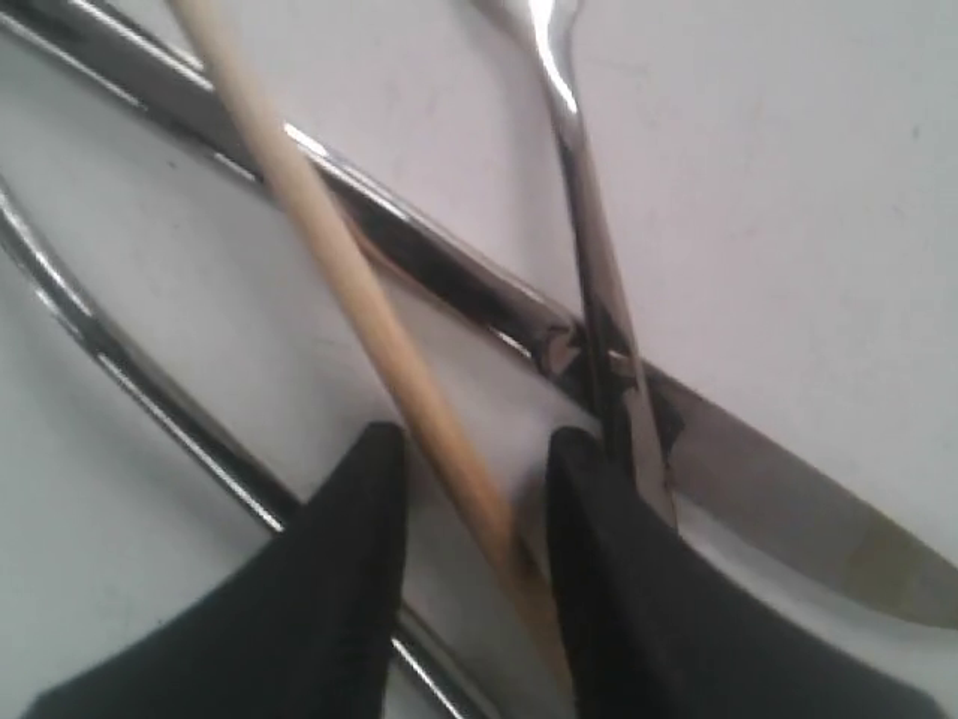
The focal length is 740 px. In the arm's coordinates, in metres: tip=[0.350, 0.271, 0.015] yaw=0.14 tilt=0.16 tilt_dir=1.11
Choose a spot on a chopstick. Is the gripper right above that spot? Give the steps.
Chopstick: pixel (306, 226)
Spot straight below the gripper: (473, 523)
Offset right in the picture ≈ -0.026 m
Offset up in the picture ≈ 0.047 m
Picture right, in the arm's axes = (cos(yaw), sin(yaw)) = (cos(0.14), sin(0.14)) = (0.990, 0.140)
Picture up, in the arm's axes = (-sin(yaw), cos(yaw)) = (-0.140, 0.990)
Move = offset right × picture right + offset up × picture up = -0.026 × (0.990, 0.140) + 0.047 × (-0.140, 0.990) = (-0.032, 0.043) m
Goal = tip + move = (0.350, 0.271) + (-0.032, 0.043) = (0.318, 0.314) m
Length of the move = √((-0.032)² + 0.043²) = 0.054 m
Lined up (within 0.02 m)? 0.054 ≥ 0.02, so no
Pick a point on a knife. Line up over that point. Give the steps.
Knife: pixel (779, 508)
Spot straight below the gripper: (473, 523)
Offset right in the picture ≈ 0.053 m
Offset up in the picture ≈ 0.001 m
Picture right, in the arm's axes = (cos(yaw), sin(yaw)) = (cos(0.14), sin(0.14)) = (0.990, 0.140)
Picture up, in the arm's axes = (-sin(yaw), cos(yaw)) = (-0.140, 0.990)
Move = offset right × picture right + offset up × picture up = 0.053 × (0.990, 0.140) + 0.001 × (-0.140, 0.990) = (0.052, 0.008) m
Goal = tip + move = (0.350, 0.271) + (0.052, 0.008) = (0.402, 0.279) m
Length of the move = √(0.052² + 0.008²) = 0.053 m
Already lined up (within 0.02 m)? 0.053 ≥ 0.02, so no
